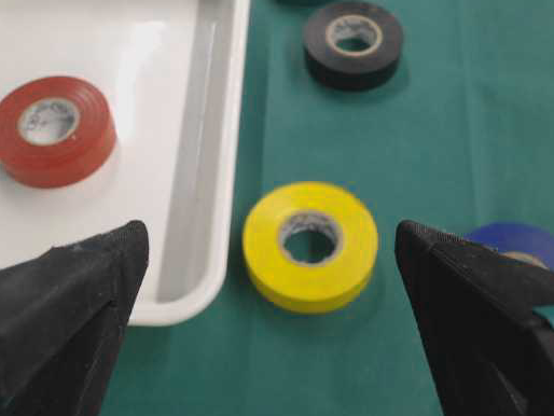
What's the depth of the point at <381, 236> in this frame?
40.3 cm
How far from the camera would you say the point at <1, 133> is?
41.2 cm
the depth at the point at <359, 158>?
43.2 cm
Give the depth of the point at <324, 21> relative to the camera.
47.1 cm
